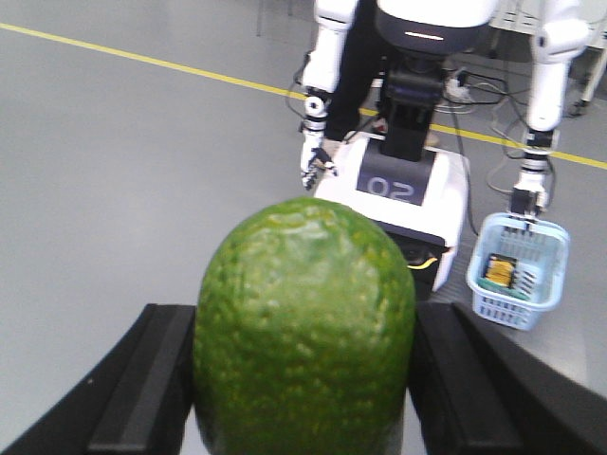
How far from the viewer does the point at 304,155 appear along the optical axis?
145.7 centimetres

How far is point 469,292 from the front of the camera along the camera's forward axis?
5.126 feet

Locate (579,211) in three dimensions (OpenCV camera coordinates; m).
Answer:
(1.125, 0.002, 1.909)

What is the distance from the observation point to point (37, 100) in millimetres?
2463

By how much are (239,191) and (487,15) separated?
46.04 inches

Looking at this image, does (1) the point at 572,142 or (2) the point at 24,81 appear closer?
(1) the point at 572,142

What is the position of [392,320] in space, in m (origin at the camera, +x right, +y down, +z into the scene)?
(0.019, 0.024, 0.100)

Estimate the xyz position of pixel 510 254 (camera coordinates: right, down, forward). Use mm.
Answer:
(682, 141, 1532)

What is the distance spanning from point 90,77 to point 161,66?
1.302 ft

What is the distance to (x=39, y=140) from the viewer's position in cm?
216.3

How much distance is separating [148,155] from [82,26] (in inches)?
69.09

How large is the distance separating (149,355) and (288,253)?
3.6cm

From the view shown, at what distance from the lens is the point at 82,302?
1477mm

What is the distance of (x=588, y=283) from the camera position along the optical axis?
1615mm

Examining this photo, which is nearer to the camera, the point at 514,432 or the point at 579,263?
the point at 514,432

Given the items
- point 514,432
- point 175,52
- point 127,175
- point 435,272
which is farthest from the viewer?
point 175,52

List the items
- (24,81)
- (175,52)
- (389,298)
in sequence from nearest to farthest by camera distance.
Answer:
(389,298), (24,81), (175,52)

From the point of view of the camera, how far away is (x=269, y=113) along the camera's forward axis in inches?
95.29

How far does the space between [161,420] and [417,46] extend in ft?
3.649

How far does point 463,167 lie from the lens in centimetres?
156.6

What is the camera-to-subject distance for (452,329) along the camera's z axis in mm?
103

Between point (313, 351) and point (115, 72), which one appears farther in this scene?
point (115, 72)

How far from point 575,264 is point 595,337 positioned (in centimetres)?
31.6
